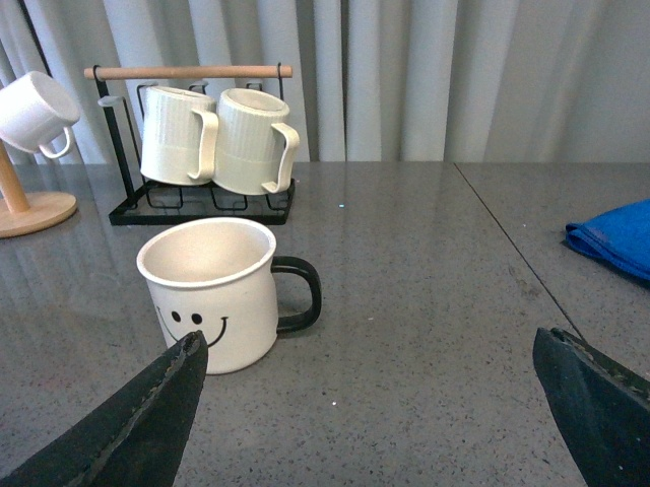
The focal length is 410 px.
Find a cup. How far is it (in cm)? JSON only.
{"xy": [208, 268], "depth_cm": 33.5}
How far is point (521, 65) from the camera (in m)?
0.646
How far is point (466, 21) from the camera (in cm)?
61.9
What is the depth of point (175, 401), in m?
0.082
